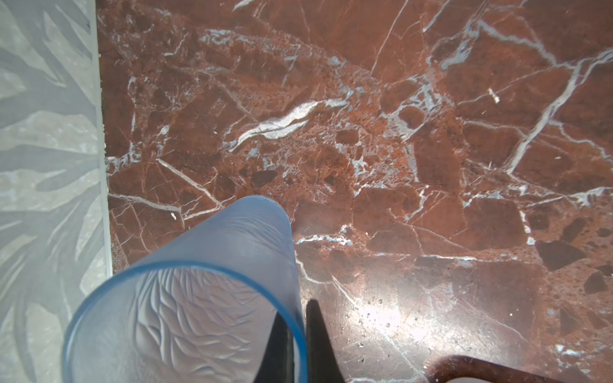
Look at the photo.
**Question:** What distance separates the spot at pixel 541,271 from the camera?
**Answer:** About 0.174 metres.

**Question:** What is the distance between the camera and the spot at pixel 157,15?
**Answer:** About 0.222 metres.

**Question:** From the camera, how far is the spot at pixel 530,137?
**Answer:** About 0.164 metres.

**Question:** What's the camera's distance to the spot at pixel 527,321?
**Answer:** About 0.181 metres.

